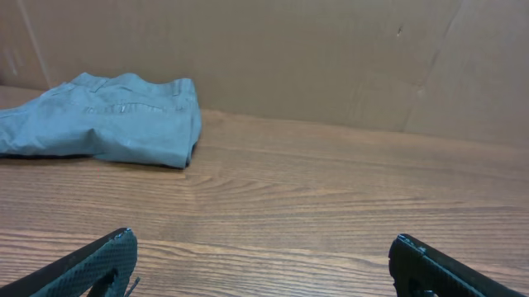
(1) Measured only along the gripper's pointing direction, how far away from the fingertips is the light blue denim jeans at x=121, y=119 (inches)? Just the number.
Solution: 13.0
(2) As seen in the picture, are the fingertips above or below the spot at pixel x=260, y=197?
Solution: below
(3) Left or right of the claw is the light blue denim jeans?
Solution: left
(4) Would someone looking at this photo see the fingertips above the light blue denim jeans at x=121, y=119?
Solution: no
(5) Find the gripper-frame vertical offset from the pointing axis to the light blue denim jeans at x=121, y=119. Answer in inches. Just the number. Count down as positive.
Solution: 2.8
